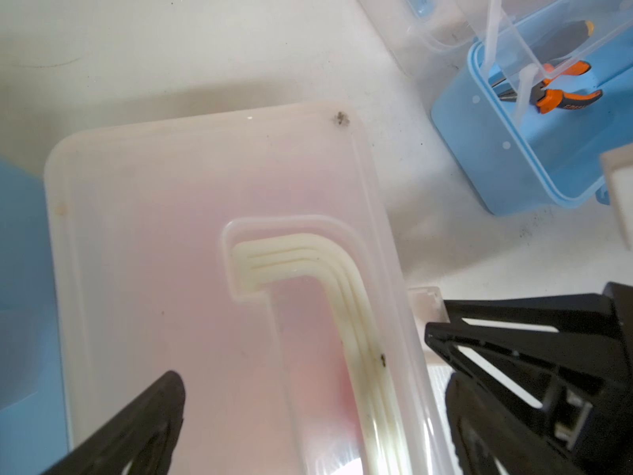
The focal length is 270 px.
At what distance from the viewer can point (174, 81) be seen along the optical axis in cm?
24.5

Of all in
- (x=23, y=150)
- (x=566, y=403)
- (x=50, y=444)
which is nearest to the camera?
(x=566, y=403)

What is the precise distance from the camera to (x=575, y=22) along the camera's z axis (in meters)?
0.317

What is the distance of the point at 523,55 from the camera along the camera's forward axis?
0.667 feet

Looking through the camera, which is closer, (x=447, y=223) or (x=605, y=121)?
(x=447, y=223)

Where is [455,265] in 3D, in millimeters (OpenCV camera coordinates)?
(139, 26, 267)

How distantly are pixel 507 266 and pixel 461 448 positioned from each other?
0.248 meters

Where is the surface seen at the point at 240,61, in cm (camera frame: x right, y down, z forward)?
(-7.4, -16.1, 25.8)

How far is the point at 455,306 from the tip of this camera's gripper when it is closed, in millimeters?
124

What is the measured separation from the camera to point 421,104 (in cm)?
28.6

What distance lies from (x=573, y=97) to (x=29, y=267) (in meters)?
0.533

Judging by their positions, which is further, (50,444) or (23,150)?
(23,150)

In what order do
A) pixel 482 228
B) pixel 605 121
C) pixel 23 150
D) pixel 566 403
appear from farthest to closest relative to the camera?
pixel 605 121
pixel 482 228
pixel 23 150
pixel 566 403

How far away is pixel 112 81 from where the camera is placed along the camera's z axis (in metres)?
0.234

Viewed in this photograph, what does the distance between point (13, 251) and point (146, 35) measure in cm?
20.5

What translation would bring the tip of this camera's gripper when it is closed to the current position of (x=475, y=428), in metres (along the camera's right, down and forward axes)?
(0.047, 0.003, -0.017)

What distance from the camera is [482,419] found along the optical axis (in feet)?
0.247

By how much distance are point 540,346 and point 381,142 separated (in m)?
0.204

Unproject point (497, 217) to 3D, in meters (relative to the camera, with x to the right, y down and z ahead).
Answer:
(0.193, -0.020, 0.284)

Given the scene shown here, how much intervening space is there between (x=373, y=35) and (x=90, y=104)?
283mm

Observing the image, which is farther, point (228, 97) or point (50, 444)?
point (228, 97)

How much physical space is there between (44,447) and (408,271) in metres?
0.290

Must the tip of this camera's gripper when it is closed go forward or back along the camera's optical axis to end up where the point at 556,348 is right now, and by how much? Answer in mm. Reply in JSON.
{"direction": "forward", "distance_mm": 27}

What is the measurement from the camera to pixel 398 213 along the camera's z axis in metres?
0.263

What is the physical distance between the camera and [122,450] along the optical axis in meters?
0.067

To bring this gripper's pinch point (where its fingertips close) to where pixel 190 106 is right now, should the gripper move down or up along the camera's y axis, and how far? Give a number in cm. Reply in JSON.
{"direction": "up", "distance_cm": 16.3}

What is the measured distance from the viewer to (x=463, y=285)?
26.5 centimetres
